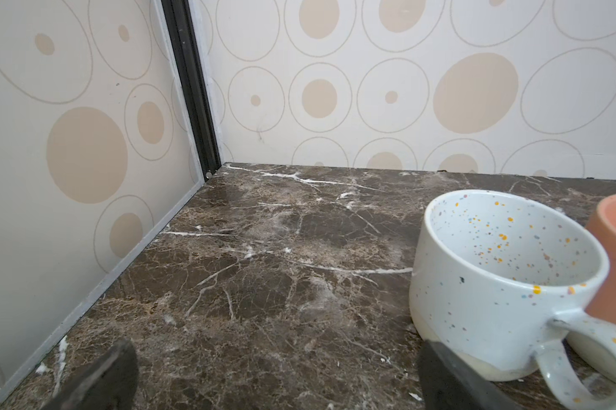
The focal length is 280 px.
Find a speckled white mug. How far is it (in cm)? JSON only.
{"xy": [493, 277], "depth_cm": 14.9}
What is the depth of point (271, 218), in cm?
37.0
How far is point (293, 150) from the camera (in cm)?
52.4
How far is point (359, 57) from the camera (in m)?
0.428
